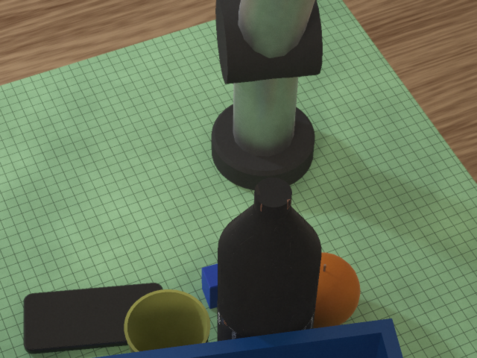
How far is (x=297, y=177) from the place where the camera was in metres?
1.35

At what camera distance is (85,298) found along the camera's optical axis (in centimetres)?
124.8

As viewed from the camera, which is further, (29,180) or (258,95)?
(29,180)

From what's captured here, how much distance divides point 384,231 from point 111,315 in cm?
31.2

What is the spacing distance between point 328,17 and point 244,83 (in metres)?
0.31

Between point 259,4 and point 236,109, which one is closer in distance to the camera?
point 259,4

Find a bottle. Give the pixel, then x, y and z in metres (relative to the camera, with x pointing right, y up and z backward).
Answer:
[267,267], at (0.024, -0.072, -0.980)

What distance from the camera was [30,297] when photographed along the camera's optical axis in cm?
124.9

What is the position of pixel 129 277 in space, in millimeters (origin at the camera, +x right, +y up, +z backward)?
(-116, -105, -1275)

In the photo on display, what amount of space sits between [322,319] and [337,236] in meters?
0.14

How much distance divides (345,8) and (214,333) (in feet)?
1.67

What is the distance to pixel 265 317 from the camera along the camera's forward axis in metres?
1.02

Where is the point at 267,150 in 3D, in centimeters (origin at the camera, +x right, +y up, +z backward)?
(3.2, 3.2, -132.8)

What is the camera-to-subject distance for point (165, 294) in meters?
1.15

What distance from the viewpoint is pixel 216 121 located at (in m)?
1.37

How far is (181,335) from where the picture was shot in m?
1.19

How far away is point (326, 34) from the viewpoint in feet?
4.94

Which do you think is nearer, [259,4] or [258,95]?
[259,4]
